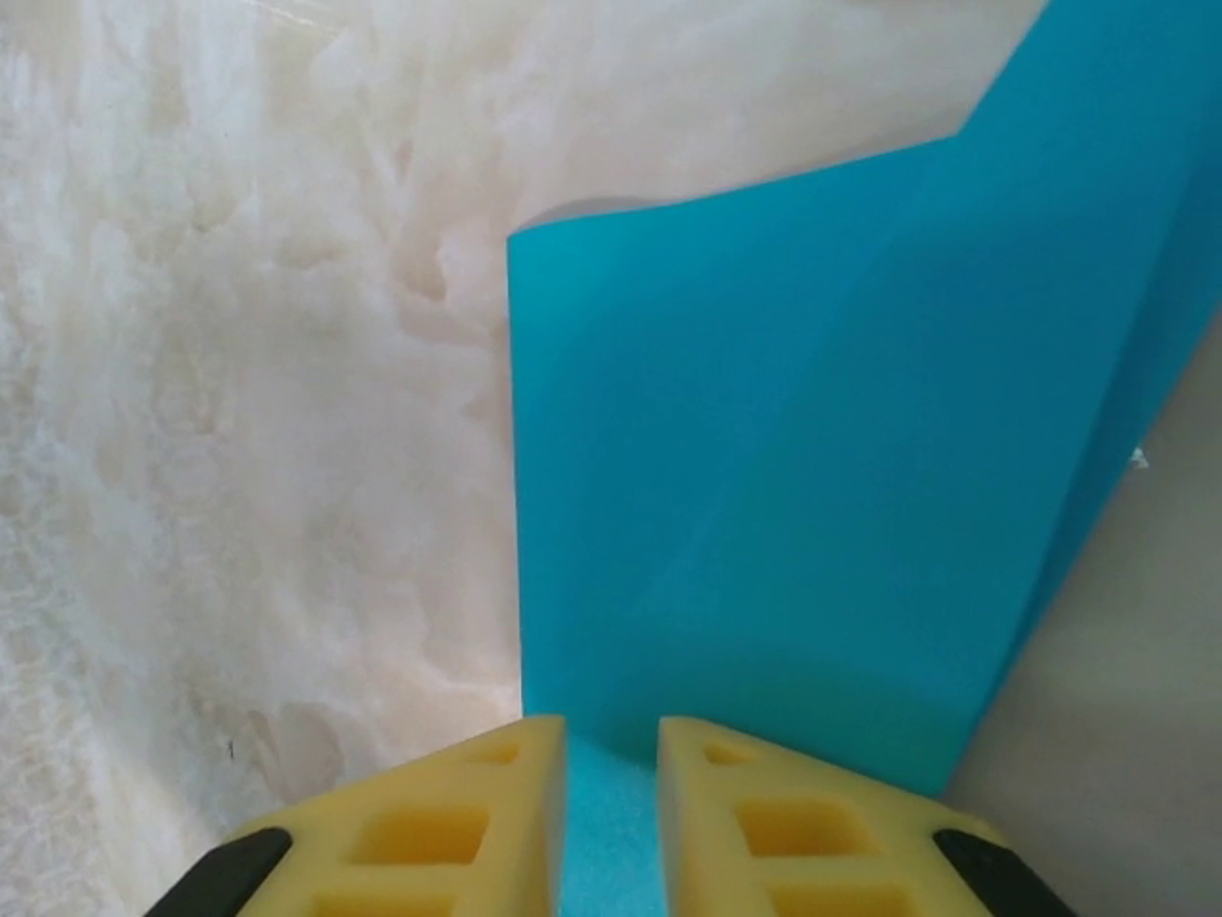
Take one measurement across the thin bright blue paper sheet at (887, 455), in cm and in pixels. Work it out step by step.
True size ≈ 7.0 cm
Edges: (518, 469), (1130, 447)
Apparent size = √((1130 − 518)² + (469 − 447)²) = 612 px
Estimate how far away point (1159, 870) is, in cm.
6.5
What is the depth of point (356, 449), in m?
0.132
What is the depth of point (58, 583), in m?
0.257
